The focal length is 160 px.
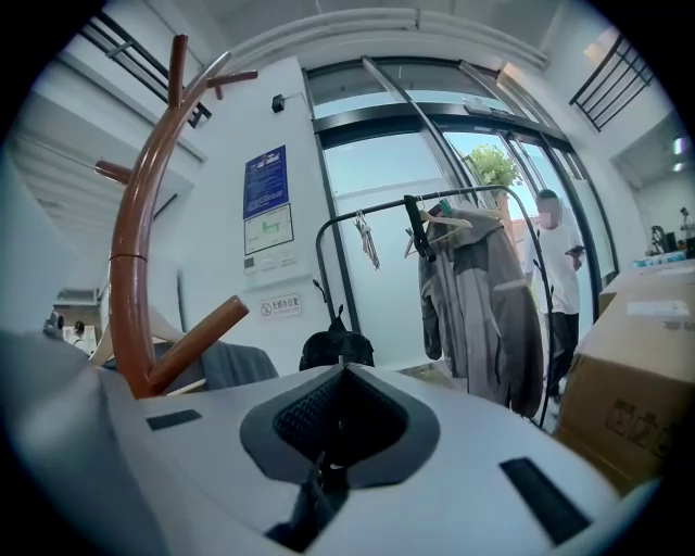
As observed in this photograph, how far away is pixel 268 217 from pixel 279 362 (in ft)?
2.494

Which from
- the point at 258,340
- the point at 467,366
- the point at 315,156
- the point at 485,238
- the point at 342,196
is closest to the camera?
the point at 485,238

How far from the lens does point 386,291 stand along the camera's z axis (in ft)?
3.306

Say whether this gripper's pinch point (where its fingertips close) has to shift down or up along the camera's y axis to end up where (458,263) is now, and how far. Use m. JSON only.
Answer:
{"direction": "up", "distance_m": 0.117}

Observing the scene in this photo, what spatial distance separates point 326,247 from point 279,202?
0.358 metres

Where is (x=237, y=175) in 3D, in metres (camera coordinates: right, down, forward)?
(-0.742, -0.705, 0.873)

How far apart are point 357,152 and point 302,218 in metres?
0.946

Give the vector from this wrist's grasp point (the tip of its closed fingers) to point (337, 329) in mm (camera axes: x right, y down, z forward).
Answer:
(-36, 152, 555)

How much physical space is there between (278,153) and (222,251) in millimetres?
697

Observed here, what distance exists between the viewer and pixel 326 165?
3.783 feet

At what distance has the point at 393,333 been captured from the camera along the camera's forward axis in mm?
990

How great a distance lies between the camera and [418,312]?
38.46 inches

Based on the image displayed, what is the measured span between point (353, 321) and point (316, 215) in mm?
620

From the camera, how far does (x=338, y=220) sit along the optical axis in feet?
2.371

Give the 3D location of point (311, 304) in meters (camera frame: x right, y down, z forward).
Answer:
(-0.170, 0.115, 0.750)

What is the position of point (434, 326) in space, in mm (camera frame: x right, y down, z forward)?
(459, 244, 788)

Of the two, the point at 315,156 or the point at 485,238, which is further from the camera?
the point at 315,156

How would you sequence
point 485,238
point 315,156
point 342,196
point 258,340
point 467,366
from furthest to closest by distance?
point 342,196 > point 315,156 > point 258,340 > point 467,366 > point 485,238

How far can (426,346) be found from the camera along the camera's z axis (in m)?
0.860

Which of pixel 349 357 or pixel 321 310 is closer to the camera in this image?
pixel 349 357

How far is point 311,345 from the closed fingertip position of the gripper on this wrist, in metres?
0.559

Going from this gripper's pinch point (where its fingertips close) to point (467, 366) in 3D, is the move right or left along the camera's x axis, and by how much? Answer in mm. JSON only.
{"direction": "right", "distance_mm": 535}

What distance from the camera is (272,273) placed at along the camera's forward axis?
0.764 meters

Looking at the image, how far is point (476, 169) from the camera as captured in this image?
40.77 inches

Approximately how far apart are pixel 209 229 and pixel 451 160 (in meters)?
1.795

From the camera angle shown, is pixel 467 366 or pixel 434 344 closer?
pixel 467 366

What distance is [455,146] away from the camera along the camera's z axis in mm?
1072
